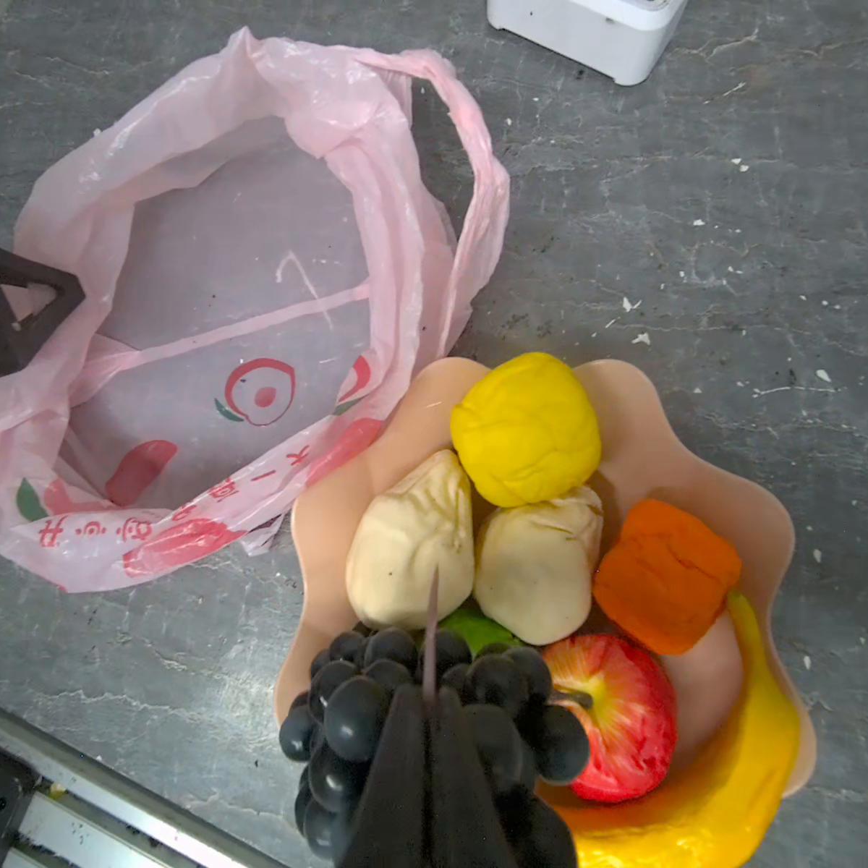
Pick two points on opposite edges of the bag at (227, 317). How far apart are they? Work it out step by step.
True size ≈ 22.8 cm
Endpoints: (51, 167), (372, 440)
Size in the image = sqrt((372 - 51)^2 + (440 - 167)^2) = 421 px
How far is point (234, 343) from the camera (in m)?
0.35
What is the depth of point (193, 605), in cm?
31.1
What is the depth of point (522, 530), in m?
0.24
